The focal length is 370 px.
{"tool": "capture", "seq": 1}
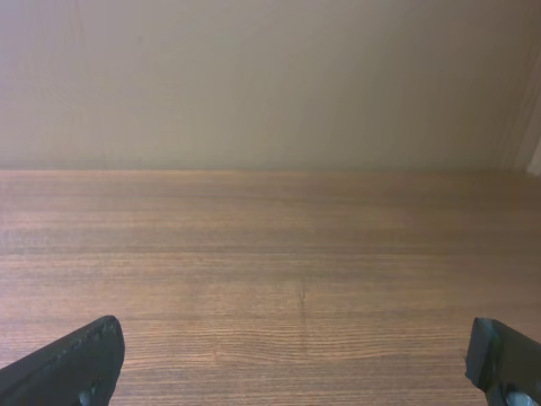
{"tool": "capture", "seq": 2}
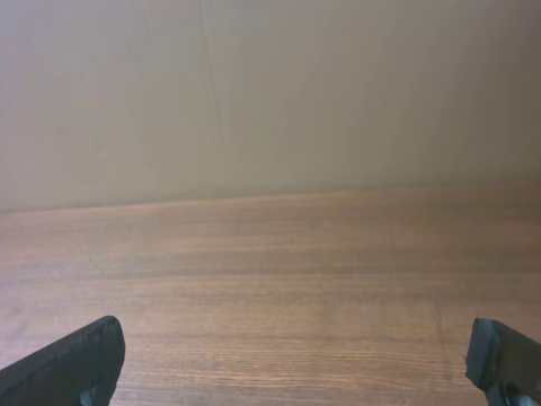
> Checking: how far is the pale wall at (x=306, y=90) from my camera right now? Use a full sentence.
From the look of it, the pale wall at (x=306, y=90) is 0.584 metres from the camera.
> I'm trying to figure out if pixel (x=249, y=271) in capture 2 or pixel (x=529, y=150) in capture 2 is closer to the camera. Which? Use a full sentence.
Of pixel (x=249, y=271) in capture 2 and pixel (x=529, y=150) in capture 2, the camera is closer to pixel (x=249, y=271) in capture 2.
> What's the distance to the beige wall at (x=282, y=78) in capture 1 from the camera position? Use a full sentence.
The estimated depth of the beige wall at (x=282, y=78) in capture 1 from the camera is 0.580 metres.
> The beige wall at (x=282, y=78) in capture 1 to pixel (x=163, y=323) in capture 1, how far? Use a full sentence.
Measured in 3D, the distance from the beige wall at (x=282, y=78) in capture 1 to pixel (x=163, y=323) in capture 1 is 0.409 metres.
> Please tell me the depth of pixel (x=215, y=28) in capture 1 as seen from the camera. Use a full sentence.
Pixel (x=215, y=28) in capture 1 sits 0.543 metres from the camera.
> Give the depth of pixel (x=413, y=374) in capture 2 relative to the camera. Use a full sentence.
In camera coordinates, pixel (x=413, y=374) in capture 2 has a depth of 0.286 metres.
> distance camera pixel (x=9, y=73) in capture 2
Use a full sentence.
In camera coordinates, pixel (x=9, y=73) in capture 2 has a depth of 0.656 metres.
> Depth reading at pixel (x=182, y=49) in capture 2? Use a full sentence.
Looking through the camera, pixel (x=182, y=49) in capture 2 is about 0.591 metres away.
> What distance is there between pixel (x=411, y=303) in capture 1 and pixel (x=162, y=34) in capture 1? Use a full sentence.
Pixel (x=411, y=303) in capture 1 and pixel (x=162, y=34) in capture 1 are 0.495 metres apart.
